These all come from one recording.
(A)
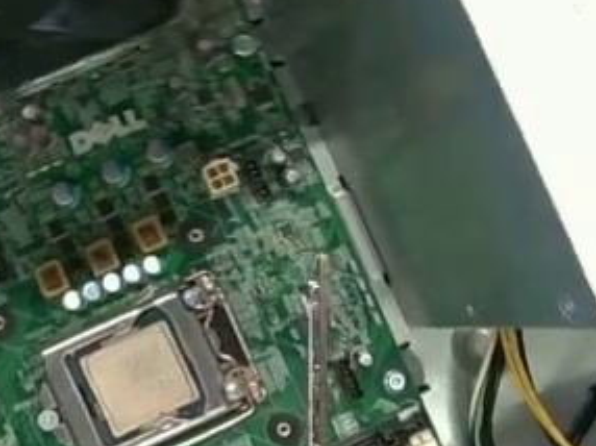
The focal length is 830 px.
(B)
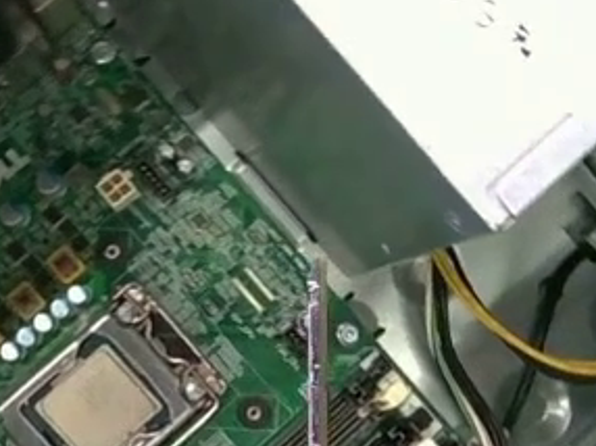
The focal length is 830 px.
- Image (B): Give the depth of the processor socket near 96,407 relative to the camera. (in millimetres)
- Approximately 275 millimeters
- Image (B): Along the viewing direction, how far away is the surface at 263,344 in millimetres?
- Approximately 291 millimeters
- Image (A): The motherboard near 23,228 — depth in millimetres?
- Approximately 286 millimeters
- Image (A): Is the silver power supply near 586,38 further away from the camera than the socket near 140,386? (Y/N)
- N
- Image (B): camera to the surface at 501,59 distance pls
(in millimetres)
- Approximately 162 millimeters
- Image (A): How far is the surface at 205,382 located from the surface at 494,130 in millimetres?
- Approximately 149 millimeters
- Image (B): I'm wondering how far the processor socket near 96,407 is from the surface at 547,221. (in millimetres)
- Approximately 182 millimeters
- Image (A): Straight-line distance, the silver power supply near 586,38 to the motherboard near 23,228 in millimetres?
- Approximately 197 millimeters
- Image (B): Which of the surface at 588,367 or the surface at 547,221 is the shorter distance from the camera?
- The surface at 588,367
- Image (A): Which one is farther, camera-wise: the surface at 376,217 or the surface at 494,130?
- The surface at 376,217
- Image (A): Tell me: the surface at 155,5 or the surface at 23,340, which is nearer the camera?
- The surface at 155,5
